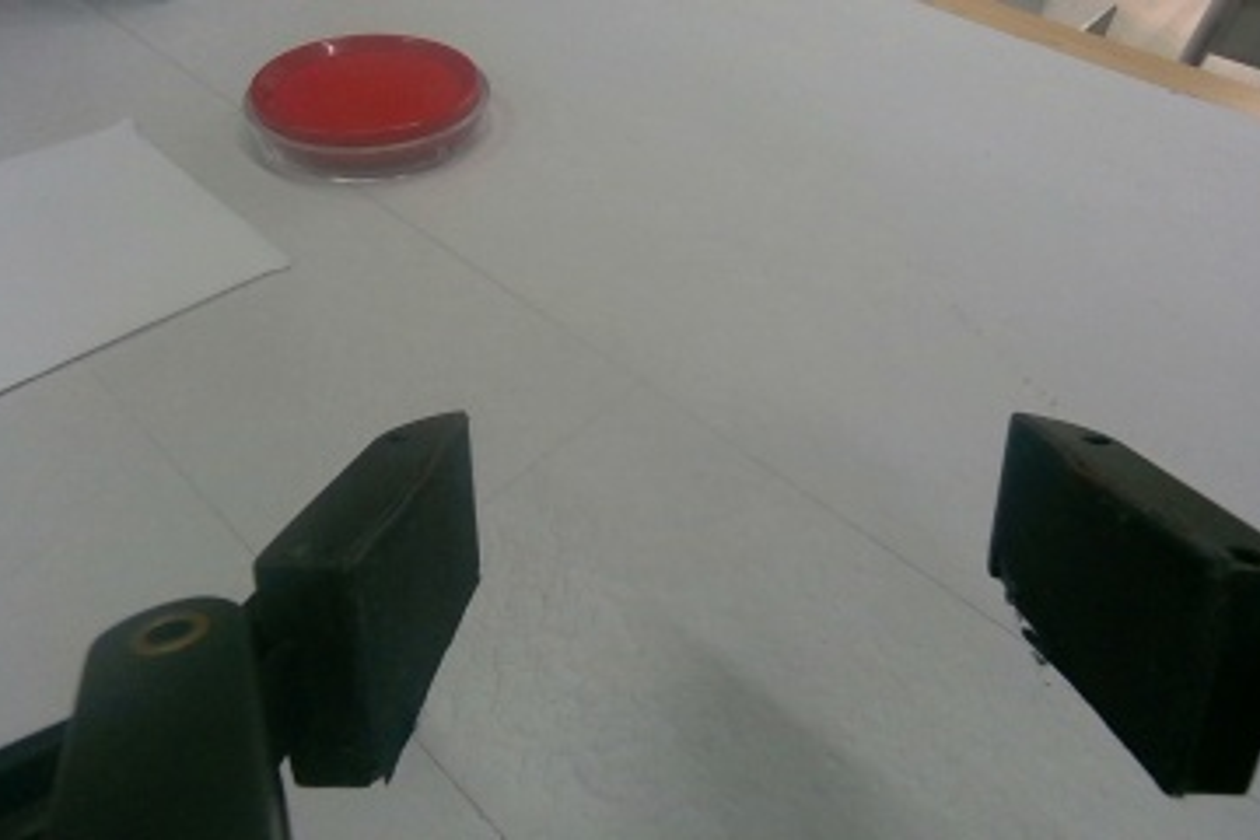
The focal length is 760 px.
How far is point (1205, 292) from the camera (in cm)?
23.5
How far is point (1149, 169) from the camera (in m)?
0.28
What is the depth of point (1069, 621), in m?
0.09
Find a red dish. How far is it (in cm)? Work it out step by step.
Pixel: (365, 99)
Edge pixels: (246, 106), (481, 106)
Apparent size = 481 - 246 = 235 px
Real size: about 7.4 cm
Depth = focal length * real size / apparent size = 760 * 7.4 / 235 = 23.9 cm
